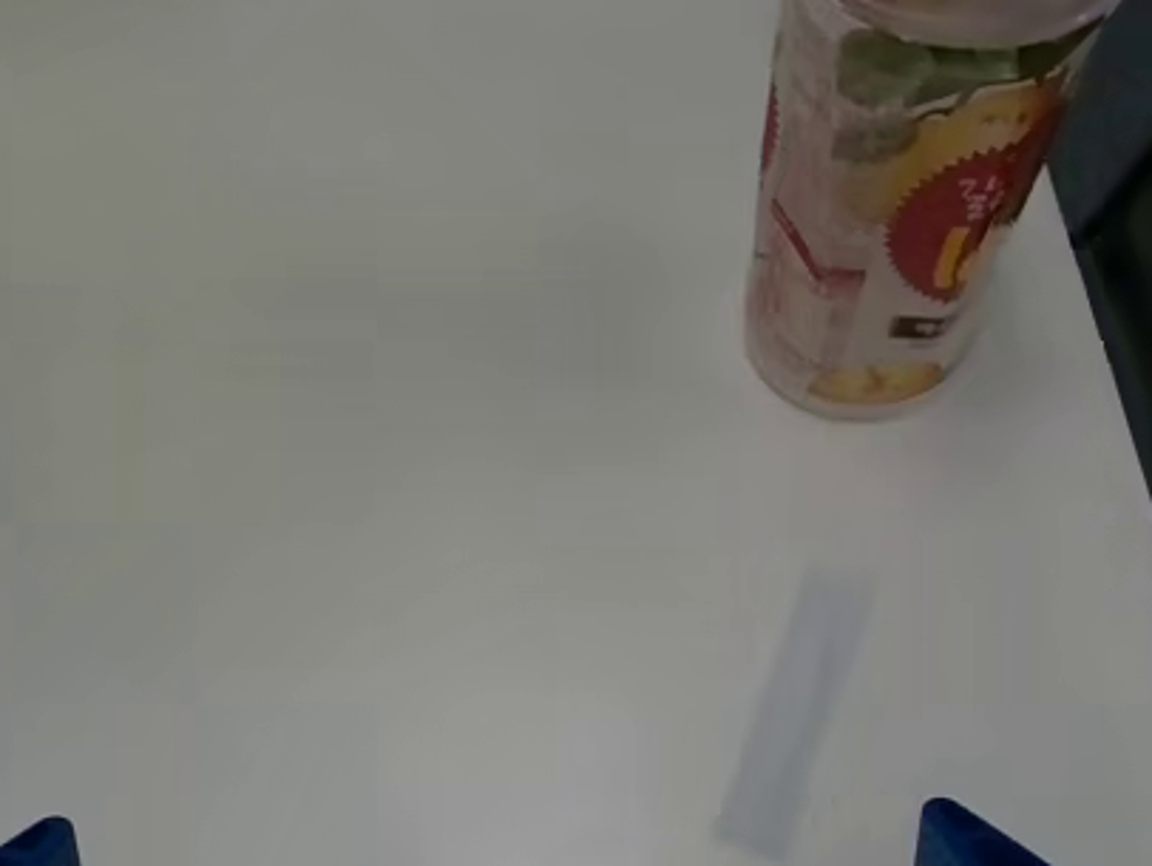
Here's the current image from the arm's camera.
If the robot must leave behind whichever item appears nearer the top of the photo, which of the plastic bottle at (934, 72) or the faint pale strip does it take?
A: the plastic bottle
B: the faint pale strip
B: the faint pale strip
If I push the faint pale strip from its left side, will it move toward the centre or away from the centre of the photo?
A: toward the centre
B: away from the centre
B: away from the centre
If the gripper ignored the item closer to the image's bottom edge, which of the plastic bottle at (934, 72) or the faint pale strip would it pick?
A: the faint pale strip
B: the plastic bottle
B: the plastic bottle
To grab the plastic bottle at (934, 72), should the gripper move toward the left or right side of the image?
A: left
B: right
B: right
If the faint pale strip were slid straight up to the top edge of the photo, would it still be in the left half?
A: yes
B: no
B: no
